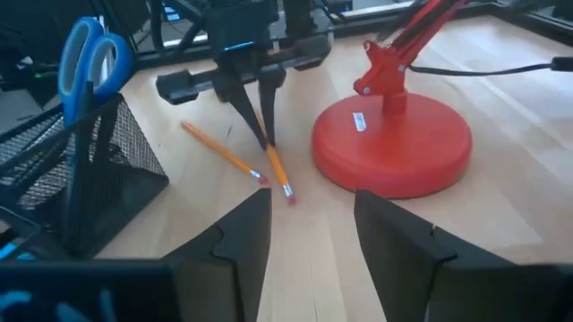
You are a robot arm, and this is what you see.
To point right at the blue-handled scissors at (90, 45), I need to shift sixteen centimetres left and six centimetres up.
